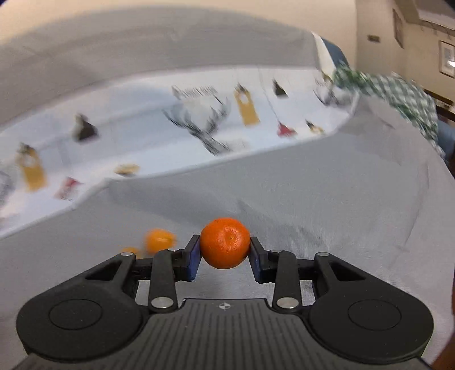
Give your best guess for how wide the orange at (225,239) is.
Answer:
3.0 centimetres.
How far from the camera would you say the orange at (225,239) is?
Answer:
12.4 centimetres.
